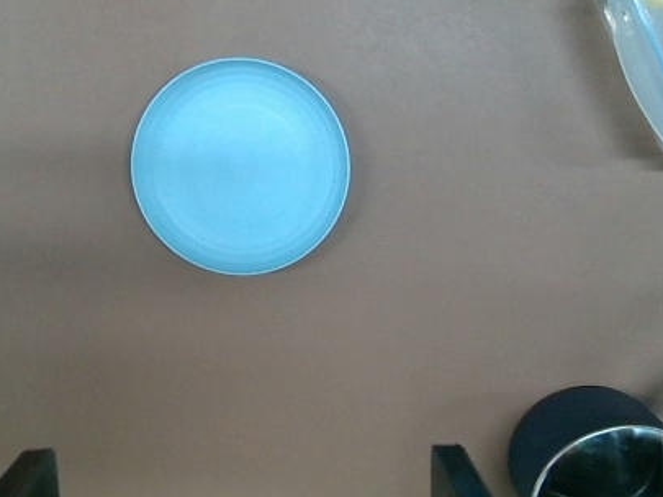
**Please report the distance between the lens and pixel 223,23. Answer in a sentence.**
From the viewpoint of this photo, pixel 223,23 is 55.8 cm away.

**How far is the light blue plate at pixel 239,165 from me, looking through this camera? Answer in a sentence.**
Looking through the camera, the light blue plate at pixel 239,165 is about 58.8 cm away.

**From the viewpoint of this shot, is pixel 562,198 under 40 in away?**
Yes.

